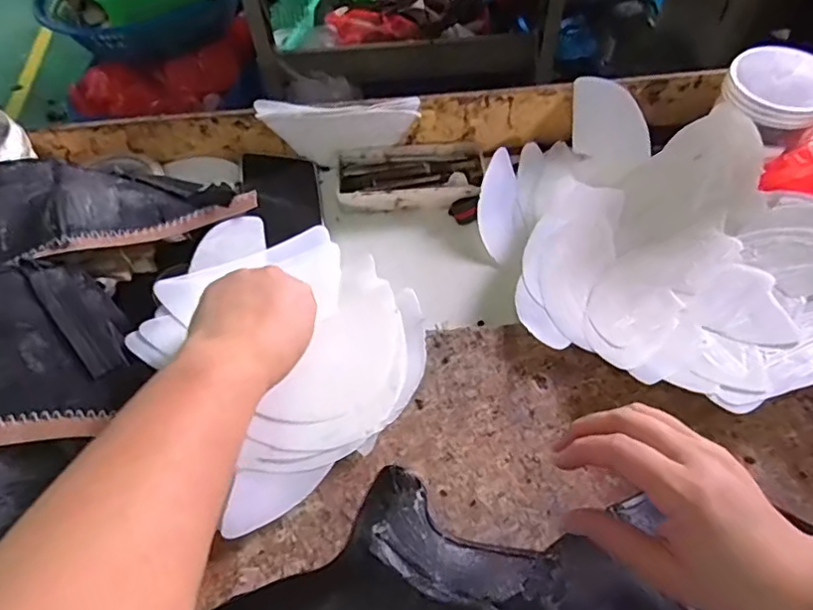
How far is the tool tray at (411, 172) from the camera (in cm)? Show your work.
Edges: (337, 182), (484, 171)
Physical size ≈ 14.9 cm
Size in the image = √((484 - 337)² + (182 - 171)²) = 147 px
Focal length ≈ 580 px
Depth = focal length · physical size / size in the image = 580 · 14.9 / 147 = 58.8 cm
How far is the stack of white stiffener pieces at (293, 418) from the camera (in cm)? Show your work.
Edges: (212, 227), (332, 467)
Physical size ≈ 20.6 cm
Size in the image = √((332 - 212)² + (467 - 227)²) = 268 px
Depth = focal length · physical size / size in the image = 580 · 20.6 / 268 = 44.6 cm
